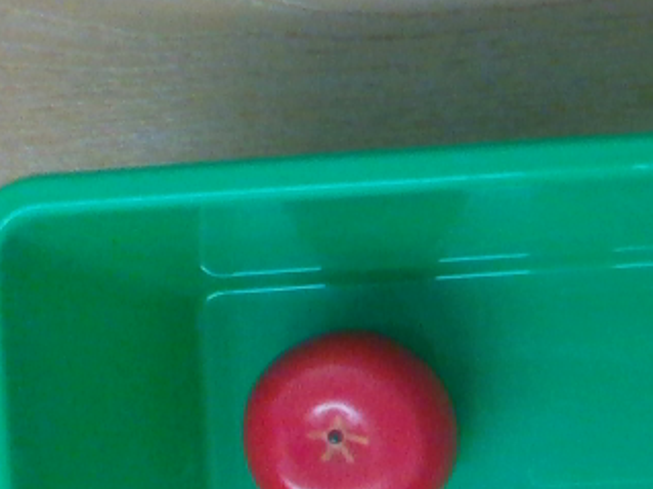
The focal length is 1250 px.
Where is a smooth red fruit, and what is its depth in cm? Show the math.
Position in the image: (351, 430)
Edges: (257, 482), (443, 388)
Apparent span = √((443 − 257)² + (482 − 388)²) = 208 px
Physical span ≈ 7.1 cm
Depth = focal length × physical span ÷ apparent span = 1250 × 7.1 ÷ 208 = 42.7 cm
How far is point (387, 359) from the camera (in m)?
0.429
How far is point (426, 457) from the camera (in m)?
0.424
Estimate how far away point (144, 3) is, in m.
0.487
